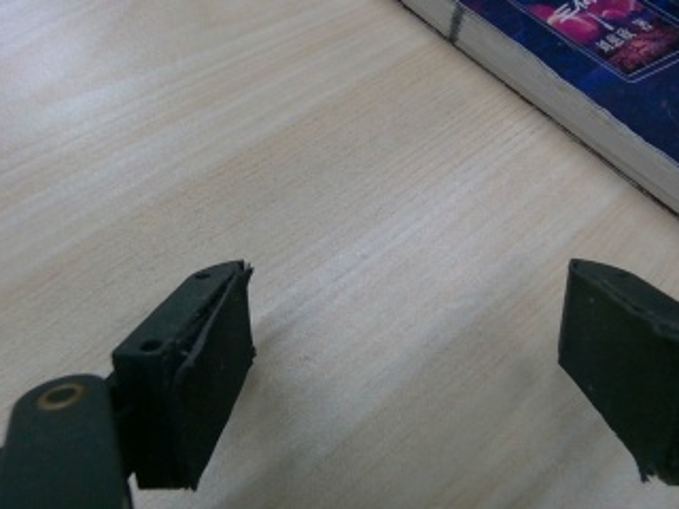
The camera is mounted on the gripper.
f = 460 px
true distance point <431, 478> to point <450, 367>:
1.0 in
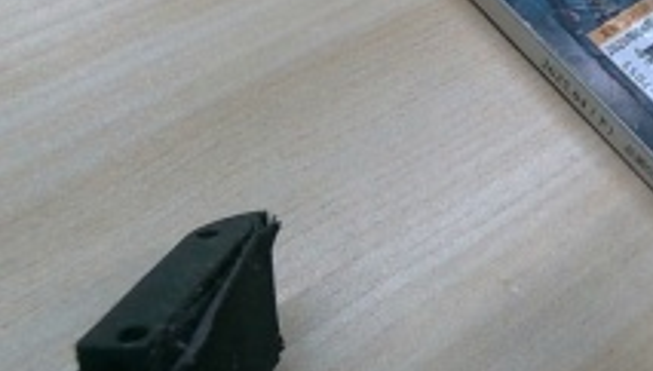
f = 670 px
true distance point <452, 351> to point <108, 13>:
3.9 in
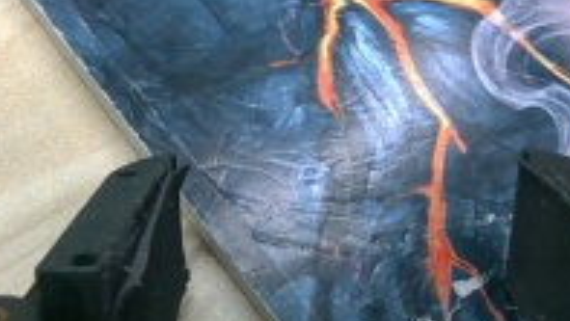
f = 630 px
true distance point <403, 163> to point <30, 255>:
2.8 in
